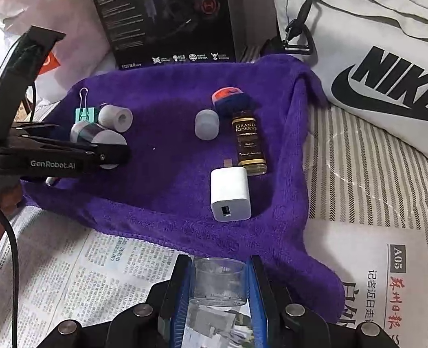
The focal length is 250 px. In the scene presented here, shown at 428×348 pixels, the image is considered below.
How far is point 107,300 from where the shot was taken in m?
0.158

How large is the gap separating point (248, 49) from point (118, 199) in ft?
1.079

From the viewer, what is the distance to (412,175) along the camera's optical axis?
182 millimetres

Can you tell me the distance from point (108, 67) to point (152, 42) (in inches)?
4.30

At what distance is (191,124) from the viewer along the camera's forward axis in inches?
10.26

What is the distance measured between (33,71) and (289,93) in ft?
0.733

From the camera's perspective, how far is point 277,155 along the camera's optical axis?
0.211m

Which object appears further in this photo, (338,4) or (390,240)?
(338,4)

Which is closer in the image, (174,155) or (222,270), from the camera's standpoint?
(222,270)

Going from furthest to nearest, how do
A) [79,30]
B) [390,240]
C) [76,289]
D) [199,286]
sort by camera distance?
[79,30] → [76,289] → [390,240] → [199,286]

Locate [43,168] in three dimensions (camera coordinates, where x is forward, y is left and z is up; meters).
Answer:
(0.147, 0.119, 0.007)

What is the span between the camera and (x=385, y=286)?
12.4 cm

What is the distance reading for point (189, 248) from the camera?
0.530 feet

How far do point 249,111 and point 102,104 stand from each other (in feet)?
0.737

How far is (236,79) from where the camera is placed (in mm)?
274

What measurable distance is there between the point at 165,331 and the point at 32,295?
194 millimetres

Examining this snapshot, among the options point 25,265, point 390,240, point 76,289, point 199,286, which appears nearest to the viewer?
point 199,286

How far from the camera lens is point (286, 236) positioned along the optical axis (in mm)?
127

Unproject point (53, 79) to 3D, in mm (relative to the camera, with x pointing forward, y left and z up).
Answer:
(354, 281, 172)

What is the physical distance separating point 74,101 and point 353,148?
0.376 meters

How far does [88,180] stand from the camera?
237 mm

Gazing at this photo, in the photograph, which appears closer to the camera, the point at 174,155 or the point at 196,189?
the point at 196,189

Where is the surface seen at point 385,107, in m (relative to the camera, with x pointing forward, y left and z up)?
(0.190, -0.160, 0.067)
